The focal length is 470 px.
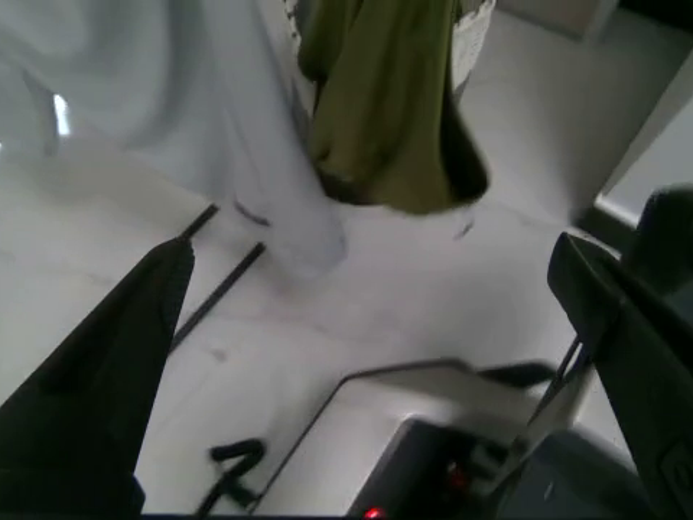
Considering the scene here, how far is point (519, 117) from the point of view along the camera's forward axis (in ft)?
3.75

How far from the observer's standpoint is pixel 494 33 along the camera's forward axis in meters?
1.27

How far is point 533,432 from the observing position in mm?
375

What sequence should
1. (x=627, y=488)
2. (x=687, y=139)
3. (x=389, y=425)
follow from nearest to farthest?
(x=627, y=488)
(x=389, y=425)
(x=687, y=139)

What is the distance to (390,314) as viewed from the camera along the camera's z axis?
0.91 meters

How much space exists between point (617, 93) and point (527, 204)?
0.45 m

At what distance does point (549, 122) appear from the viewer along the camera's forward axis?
114.2 centimetres

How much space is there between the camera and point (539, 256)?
0.97 m

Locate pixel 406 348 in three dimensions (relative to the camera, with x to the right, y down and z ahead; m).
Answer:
(0.111, 0.166, 0.878)

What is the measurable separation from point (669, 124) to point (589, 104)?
47.8 centimetres

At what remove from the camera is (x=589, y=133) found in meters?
1.13

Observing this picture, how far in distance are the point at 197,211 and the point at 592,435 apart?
2.799 ft

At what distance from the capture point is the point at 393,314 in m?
0.91

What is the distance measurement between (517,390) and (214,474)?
507 mm

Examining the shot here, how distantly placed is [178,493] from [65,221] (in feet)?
1.96

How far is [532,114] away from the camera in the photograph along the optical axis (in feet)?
3.77

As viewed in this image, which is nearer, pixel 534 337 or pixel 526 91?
pixel 534 337

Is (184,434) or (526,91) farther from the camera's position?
(526,91)

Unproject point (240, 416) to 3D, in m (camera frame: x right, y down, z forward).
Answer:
(-0.186, 0.274, 0.811)

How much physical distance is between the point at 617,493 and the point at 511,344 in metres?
0.58

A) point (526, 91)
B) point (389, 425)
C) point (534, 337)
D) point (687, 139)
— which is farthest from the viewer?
point (526, 91)

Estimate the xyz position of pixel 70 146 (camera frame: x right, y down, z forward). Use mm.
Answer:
(-631, -259, 1045)
